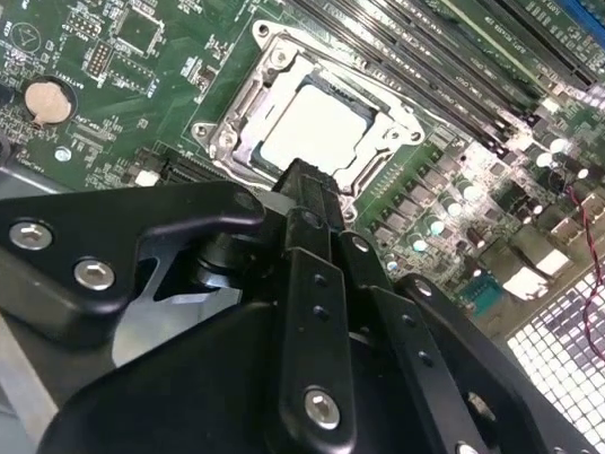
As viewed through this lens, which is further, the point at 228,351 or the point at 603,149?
the point at 603,149

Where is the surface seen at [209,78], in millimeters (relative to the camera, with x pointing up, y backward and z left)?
(70, -205, 44)

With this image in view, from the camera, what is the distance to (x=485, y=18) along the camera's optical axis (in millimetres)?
208

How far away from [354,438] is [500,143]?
0.668 ft

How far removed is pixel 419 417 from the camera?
7.4cm

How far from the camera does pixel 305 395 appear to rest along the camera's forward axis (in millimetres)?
66

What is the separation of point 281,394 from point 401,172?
0.20m

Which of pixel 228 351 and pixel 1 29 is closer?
pixel 228 351

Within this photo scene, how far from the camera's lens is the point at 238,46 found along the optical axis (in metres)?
0.20

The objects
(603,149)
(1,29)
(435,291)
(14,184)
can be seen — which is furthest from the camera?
(603,149)

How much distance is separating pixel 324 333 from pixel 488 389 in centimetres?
4.5

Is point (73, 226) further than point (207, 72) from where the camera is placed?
No

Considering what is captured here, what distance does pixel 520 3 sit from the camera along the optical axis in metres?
0.21

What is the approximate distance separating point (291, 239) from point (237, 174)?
0.425 ft

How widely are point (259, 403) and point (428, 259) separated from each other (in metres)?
0.23

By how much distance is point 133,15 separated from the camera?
187 mm

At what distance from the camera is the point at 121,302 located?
70mm

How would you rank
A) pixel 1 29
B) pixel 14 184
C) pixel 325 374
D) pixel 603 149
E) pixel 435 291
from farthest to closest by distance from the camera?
pixel 603 149 > pixel 14 184 > pixel 1 29 > pixel 435 291 > pixel 325 374

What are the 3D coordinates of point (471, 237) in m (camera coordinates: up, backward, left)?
(-0.006, -0.273, -0.101)

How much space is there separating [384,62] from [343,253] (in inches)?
4.92

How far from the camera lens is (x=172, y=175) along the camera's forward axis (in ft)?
0.73

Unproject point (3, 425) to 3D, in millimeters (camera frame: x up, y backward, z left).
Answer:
(-58, -127, 88)

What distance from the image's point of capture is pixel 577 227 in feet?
0.86
